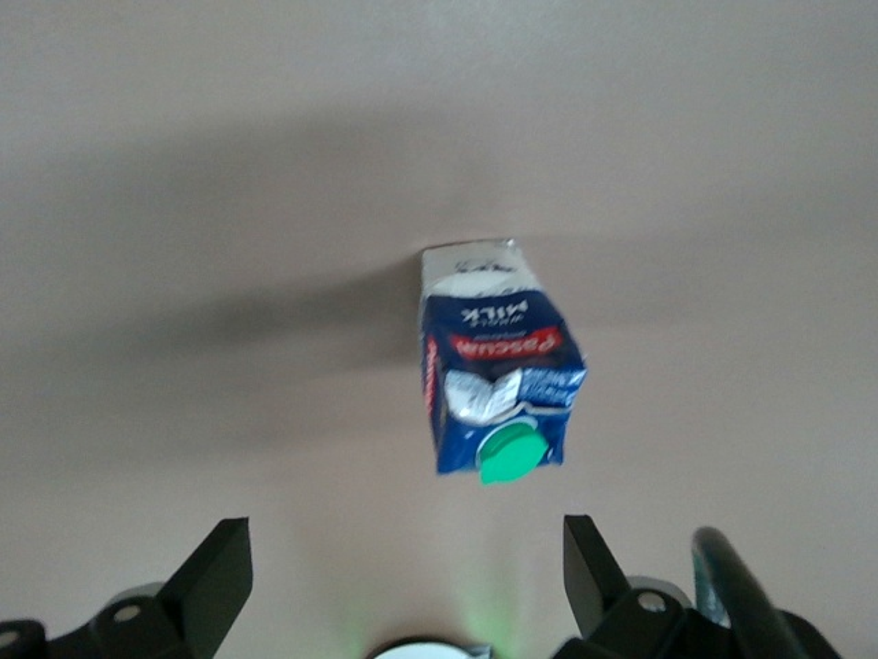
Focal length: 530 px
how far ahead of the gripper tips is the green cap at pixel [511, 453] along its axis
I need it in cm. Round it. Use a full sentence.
Projected onto the approach axis, the distance from the fingertips to the green cap at pixel [511, 453] comes to 8 cm.
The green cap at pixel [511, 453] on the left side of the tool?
No
